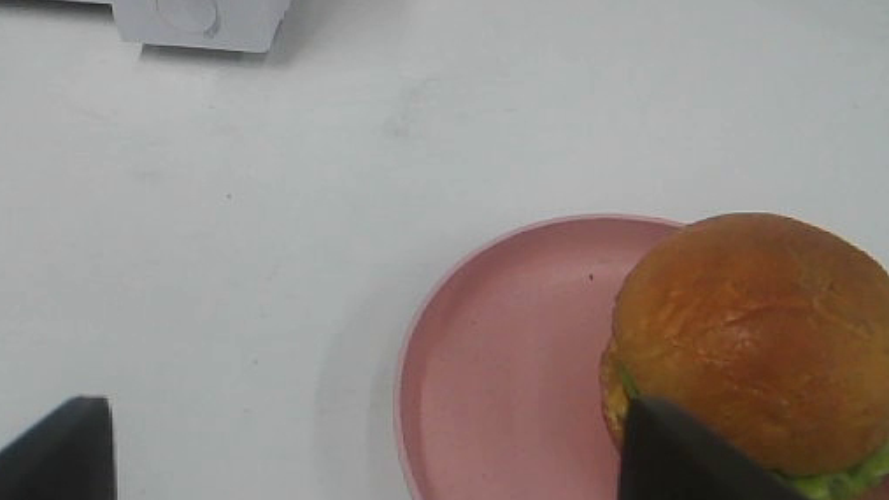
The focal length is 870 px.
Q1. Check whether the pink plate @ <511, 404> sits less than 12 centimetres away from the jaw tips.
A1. no

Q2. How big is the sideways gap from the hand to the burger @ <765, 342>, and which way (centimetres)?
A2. 13.6 right

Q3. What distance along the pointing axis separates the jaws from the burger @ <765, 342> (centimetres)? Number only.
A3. 15.9

